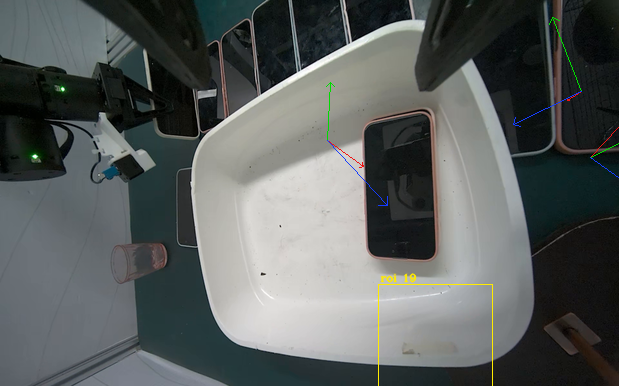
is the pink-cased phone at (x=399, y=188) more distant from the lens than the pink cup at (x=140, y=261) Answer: No.
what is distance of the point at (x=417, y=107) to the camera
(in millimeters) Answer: Approx. 242 mm.
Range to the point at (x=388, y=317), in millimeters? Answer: Approx. 237 mm.
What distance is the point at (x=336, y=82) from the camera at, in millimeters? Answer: Approx. 252 mm.
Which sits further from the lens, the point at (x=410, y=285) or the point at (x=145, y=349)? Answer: The point at (x=145, y=349).
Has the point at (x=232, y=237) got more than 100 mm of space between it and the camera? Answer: Yes.
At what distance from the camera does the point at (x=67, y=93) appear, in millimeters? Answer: Approx. 279 mm.
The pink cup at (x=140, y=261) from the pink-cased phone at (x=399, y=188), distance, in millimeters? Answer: Approx. 510 mm.
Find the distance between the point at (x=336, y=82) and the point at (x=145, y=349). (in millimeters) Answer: Approx. 728 mm.
